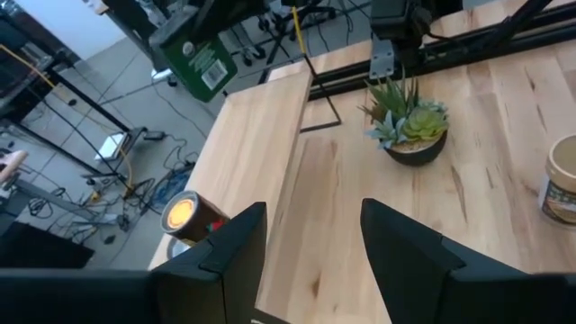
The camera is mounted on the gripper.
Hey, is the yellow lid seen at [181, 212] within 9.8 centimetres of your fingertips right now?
Nope.
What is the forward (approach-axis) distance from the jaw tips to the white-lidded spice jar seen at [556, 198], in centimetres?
About 18.0 centimetres.
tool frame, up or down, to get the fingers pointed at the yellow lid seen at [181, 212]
Down.
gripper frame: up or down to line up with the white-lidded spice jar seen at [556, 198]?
Down.
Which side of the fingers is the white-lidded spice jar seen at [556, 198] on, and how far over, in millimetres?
272 millimetres right.
